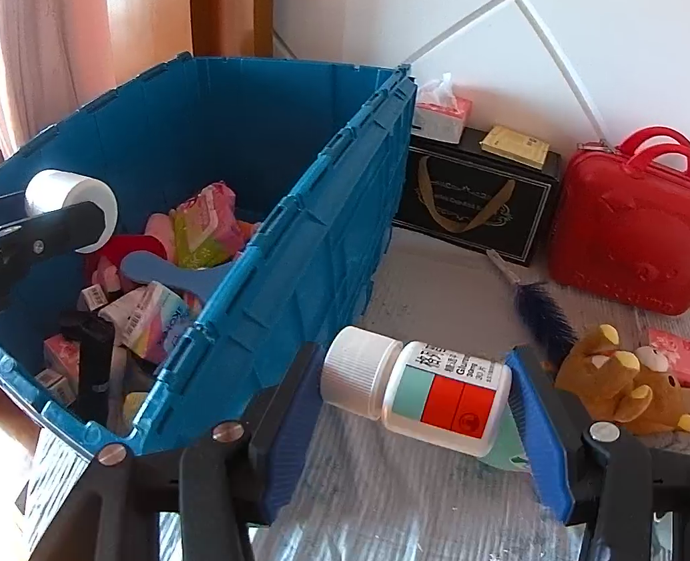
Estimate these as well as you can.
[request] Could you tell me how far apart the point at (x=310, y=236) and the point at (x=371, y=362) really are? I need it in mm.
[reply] 172 mm
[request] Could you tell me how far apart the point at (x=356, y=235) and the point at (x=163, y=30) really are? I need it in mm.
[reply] 655 mm
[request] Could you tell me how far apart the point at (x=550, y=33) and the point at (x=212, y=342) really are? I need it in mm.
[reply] 643 mm
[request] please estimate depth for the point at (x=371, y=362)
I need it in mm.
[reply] 109 mm
